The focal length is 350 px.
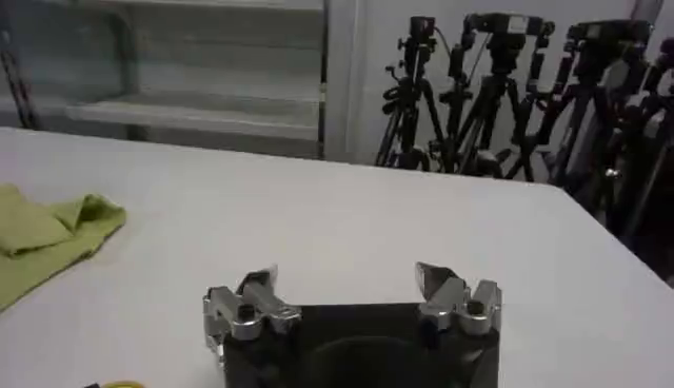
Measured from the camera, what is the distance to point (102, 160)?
1.860 ft

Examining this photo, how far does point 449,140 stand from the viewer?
1.135 m

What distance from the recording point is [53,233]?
14.34 inches

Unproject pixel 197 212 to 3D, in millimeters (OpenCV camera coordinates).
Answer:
(-177, 14, 429)

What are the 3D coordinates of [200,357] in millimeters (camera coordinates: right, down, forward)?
(-98, 109, 241)

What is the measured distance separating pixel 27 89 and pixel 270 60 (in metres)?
0.776

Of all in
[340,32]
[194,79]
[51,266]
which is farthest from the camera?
[194,79]

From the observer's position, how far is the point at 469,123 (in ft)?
3.723

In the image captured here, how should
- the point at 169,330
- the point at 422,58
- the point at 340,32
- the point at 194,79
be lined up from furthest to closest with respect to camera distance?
the point at 194,79
the point at 340,32
the point at 422,58
the point at 169,330

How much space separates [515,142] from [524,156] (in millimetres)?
66

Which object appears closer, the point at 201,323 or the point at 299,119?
the point at 201,323

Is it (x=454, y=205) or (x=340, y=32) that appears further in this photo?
(x=340, y=32)

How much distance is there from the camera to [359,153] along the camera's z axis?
1.592 meters

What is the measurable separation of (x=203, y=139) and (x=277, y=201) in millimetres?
1180

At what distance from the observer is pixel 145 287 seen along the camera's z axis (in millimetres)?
302

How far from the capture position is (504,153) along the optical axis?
1.223 meters

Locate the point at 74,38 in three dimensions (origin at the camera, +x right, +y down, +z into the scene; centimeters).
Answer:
(-92.5, -56.1, 119.6)

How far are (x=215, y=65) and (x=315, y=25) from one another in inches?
17.29

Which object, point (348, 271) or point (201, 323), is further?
point (348, 271)

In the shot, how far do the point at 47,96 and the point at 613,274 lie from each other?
1.510 m

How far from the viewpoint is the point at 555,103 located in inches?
45.68

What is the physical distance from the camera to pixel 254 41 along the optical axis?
4.413 ft

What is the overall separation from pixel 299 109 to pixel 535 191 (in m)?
0.925
